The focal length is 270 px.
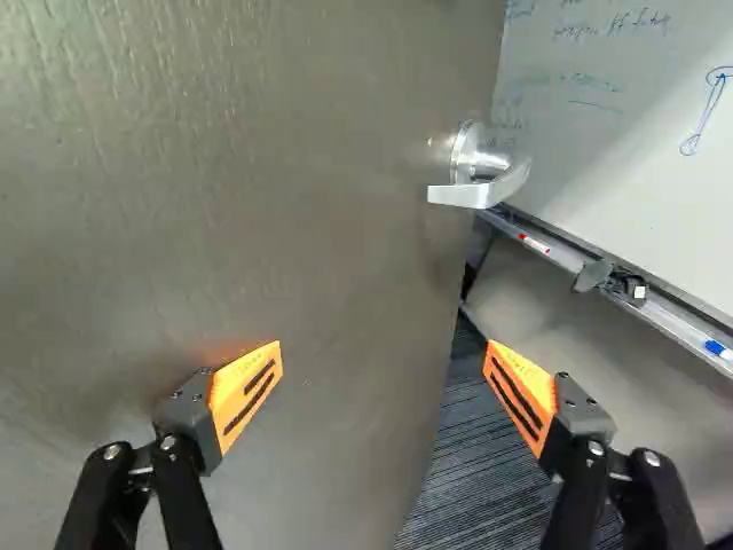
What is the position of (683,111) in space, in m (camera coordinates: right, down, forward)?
(0.580, -0.330, 0.488)

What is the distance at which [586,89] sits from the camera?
0.654m

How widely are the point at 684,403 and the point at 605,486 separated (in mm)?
943

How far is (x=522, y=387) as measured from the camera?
0.135m

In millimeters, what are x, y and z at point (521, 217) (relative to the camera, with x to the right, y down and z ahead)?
(504, -239, 943)

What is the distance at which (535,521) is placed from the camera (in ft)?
2.677

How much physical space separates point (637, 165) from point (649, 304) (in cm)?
30.8

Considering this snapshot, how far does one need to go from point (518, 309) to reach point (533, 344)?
6.28 inches

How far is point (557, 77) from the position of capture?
0.719 metres

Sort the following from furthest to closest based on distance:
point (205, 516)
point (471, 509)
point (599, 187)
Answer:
point (471, 509)
point (599, 187)
point (205, 516)

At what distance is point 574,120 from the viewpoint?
2.295 feet

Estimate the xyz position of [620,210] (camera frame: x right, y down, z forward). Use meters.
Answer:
(0.576, -0.179, 0.635)

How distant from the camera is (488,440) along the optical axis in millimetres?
1023

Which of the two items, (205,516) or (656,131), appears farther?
(656,131)

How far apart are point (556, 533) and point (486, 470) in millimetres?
1083

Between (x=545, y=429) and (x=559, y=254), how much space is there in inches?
31.69

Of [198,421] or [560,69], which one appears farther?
[560,69]

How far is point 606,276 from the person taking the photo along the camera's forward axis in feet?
2.050

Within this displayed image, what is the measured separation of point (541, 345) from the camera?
111.4 cm

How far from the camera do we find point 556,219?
0.811 meters

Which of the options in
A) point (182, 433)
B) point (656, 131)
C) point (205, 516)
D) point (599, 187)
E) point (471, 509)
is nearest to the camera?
point (205, 516)

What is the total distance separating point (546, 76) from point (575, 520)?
3.372ft
